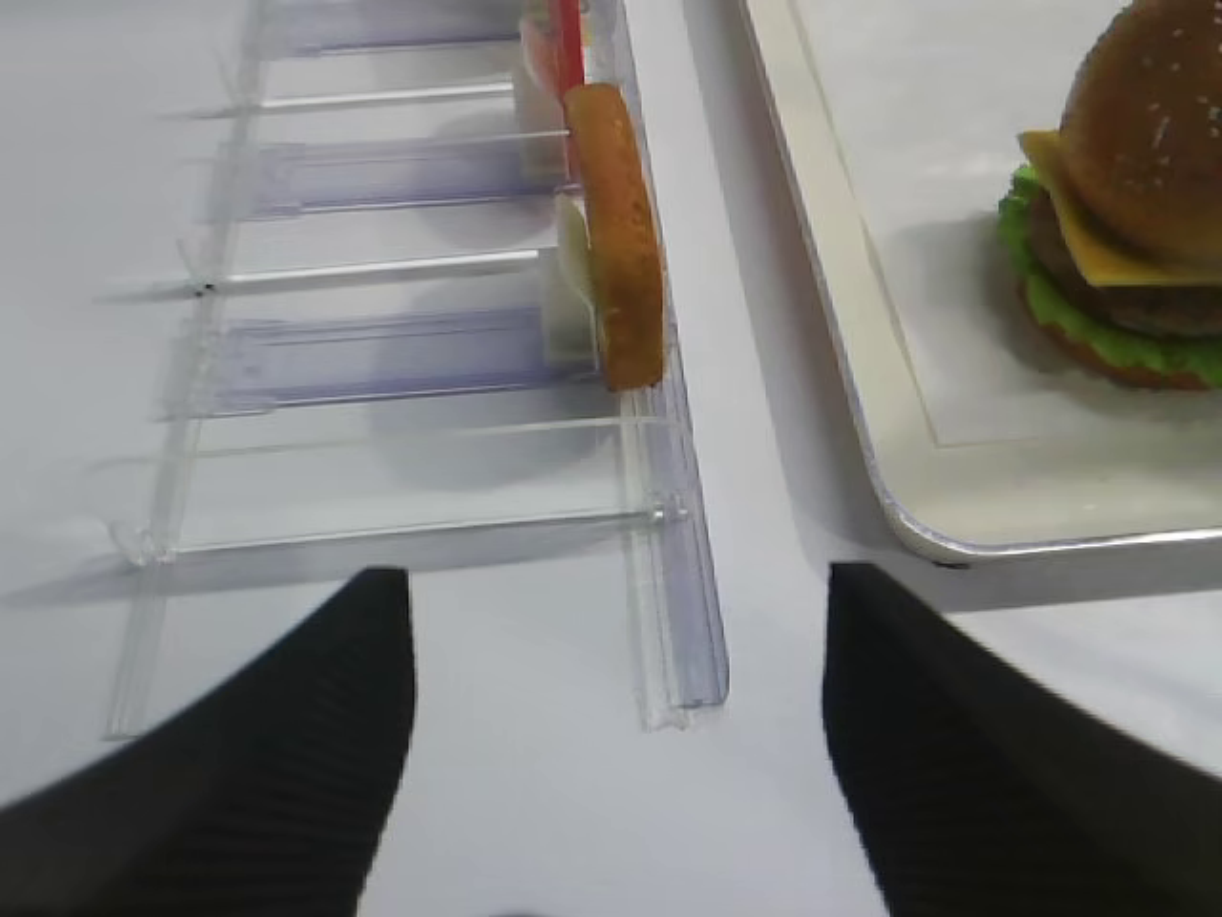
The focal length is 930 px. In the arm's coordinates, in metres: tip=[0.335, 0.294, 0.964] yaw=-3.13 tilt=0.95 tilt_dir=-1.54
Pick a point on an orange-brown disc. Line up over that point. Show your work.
Orange-brown disc: pixel (615, 241)
Going straight down, the gripper lands at: (634, 854)
Error right in the image ≈ -0.001 m
Error up in the image ≈ 0.152 m
Image right, in the arm's axes = (cos(yaw), sin(yaw)) = (cos(-3.13), sin(-3.13)) = (-1.000, -0.012)
Image up, in the arm's axes = (-sin(yaw), cos(yaw)) = (0.012, -1.000)
Move = error right × image right + error up × image up = -0.001 × (-1.000, -0.012) + 0.152 × (0.012, -1.000) = (0.003, -0.152) m
Target = tip + move = (0.335, 0.294) + (0.003, -0.152) = (0.338, 0.142) m
Length of the move = √(0.003² + (-0.152)²) = 0.152 m
Already lined up (within 0.02 m)? 0.152 ≥ 0.02, so no
